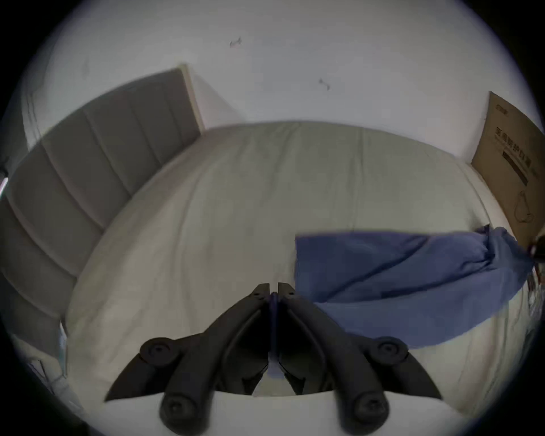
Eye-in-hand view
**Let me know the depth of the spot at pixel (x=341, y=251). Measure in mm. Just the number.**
181

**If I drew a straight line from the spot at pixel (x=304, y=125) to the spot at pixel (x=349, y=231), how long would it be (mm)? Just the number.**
437

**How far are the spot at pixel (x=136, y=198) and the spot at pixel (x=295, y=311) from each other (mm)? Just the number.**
428

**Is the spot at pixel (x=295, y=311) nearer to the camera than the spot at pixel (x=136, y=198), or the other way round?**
spot at pixel (x=295, y=311)

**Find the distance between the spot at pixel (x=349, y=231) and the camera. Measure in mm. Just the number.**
206

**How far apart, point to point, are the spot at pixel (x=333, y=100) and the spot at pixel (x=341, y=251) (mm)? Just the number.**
624

